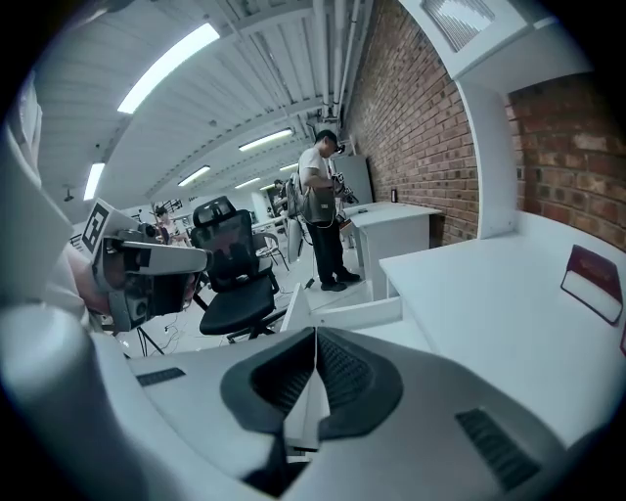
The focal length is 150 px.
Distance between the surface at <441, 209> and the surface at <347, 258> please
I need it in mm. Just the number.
1503
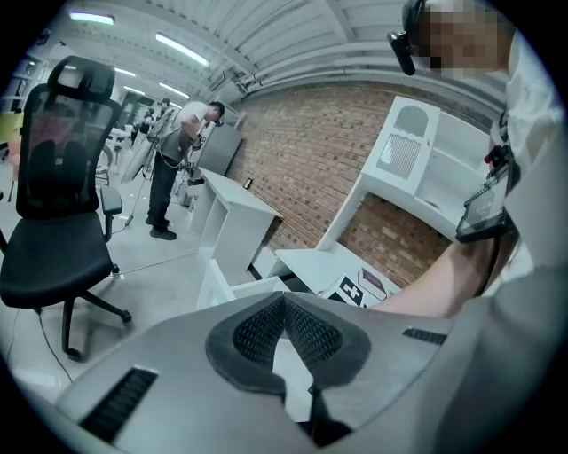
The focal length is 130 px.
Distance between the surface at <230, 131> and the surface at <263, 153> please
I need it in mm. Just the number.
771
